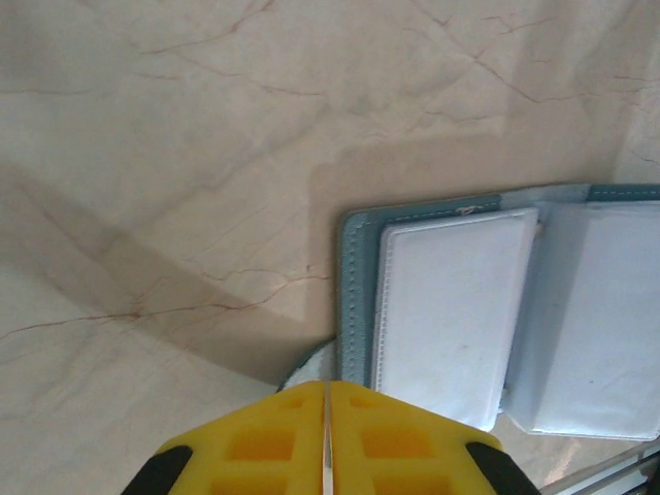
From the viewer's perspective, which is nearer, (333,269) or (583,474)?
(333,269)

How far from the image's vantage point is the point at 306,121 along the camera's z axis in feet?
0.331

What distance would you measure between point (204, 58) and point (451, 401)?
0.444 ft

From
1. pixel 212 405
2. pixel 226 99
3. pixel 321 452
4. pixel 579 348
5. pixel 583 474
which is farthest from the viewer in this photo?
pixel 583 474

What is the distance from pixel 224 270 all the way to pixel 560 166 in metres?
0.122

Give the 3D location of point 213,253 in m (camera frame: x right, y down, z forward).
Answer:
(-0.028, 0.001, 0.103)

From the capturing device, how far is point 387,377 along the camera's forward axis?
0.132 m

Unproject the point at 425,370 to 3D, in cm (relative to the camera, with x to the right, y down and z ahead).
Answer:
(3.4, 4.1, 13.6)

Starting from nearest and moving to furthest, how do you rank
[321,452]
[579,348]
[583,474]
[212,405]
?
[321,452] < [212,405] < [579,348] < [583,474]

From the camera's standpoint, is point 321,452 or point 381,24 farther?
point 381,24

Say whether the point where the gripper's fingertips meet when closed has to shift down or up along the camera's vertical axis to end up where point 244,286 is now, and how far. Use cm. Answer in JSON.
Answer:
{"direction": "up", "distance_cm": 2.5}

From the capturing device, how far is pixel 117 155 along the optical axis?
8.6 cm

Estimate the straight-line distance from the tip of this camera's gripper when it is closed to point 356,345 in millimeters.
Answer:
35

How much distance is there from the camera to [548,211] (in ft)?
0.458

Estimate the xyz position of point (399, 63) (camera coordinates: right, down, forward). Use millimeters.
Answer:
(20, -49, 106)

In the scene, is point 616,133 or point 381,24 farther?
point 616,133

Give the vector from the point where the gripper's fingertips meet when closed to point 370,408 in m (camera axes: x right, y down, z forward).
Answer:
(0.008, -0.005, -0.018)

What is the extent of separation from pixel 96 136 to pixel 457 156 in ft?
0.318

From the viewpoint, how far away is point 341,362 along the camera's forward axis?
0.127 meters

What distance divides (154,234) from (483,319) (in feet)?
0.352

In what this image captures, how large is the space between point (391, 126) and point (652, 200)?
110 millimetres

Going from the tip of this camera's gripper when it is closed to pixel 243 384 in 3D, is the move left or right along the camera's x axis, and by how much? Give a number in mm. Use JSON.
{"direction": "left", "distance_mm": 25}

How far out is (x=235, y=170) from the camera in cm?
9.8

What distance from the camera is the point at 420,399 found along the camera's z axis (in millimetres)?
141

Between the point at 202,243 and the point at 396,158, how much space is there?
5.8cm

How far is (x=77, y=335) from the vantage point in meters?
0.096

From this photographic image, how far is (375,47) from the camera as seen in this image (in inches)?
4.00
